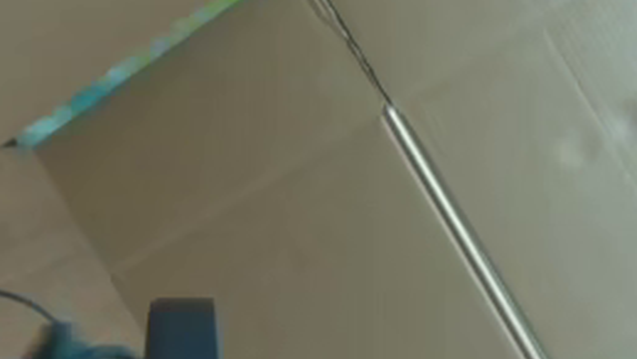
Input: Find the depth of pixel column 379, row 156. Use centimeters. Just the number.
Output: 102.6
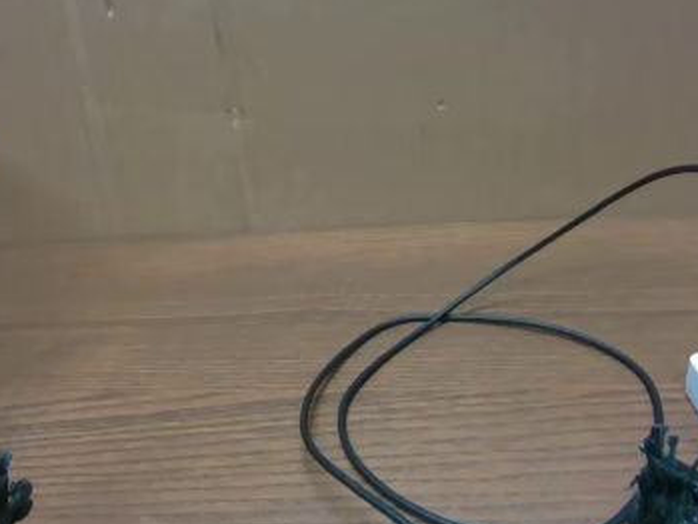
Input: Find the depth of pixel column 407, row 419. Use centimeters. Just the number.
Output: 38.2
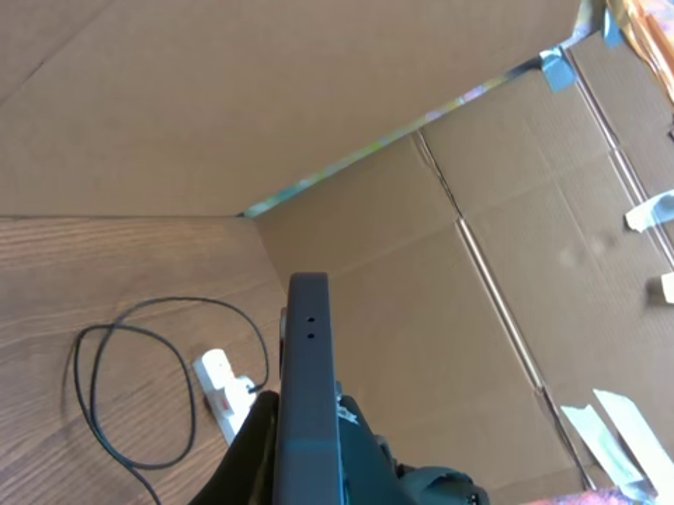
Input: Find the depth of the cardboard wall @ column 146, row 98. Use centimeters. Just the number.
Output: 45.6
